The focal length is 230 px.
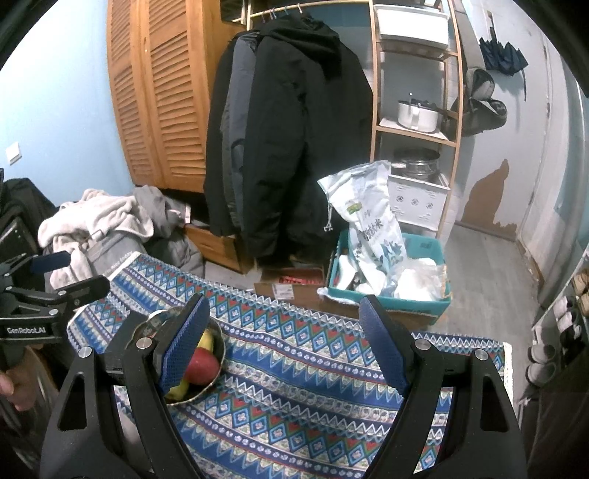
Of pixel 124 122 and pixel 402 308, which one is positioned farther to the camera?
pixel 124 122

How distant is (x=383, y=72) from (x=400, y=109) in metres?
0.276

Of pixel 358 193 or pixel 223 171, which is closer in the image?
pixel 358 193

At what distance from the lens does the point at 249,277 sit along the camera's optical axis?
3.566 feet

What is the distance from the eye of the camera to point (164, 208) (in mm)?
919

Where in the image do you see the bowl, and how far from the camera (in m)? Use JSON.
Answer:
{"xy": [219, 343], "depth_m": 0.406}

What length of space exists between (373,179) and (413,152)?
0.341 metres

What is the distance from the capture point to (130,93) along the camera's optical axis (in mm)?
726

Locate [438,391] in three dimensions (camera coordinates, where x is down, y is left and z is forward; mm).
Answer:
(48, -48, 46)

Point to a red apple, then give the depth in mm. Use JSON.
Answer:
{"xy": [201, 366], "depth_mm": 320}

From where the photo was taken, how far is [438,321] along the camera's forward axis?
0.786 meters

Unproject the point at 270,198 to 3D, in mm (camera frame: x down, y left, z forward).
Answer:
(-111, 39, 624)

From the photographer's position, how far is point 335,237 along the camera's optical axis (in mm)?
703

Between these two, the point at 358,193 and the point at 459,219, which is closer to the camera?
the point at 358,193

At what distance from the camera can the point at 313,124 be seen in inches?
21.43

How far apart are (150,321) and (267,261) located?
2.055ft

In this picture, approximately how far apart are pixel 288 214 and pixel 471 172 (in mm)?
1323

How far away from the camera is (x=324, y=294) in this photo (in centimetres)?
59.3

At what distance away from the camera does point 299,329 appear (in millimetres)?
446
